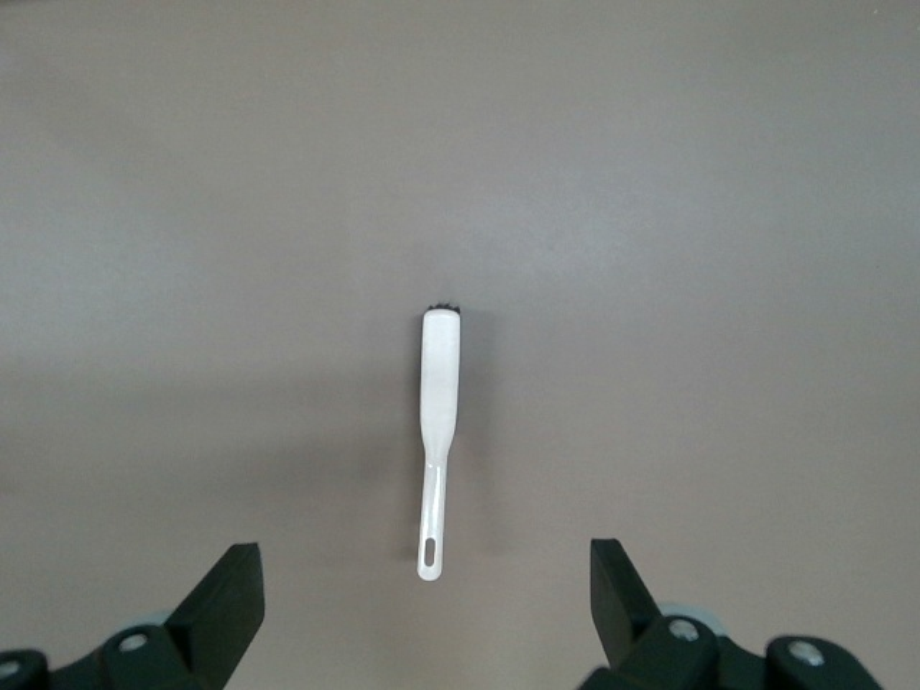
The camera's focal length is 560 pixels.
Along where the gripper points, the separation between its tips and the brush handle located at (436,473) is 40 centimetres.
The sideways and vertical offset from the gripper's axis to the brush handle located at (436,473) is 1 centimetre left and 12 centimetres down.
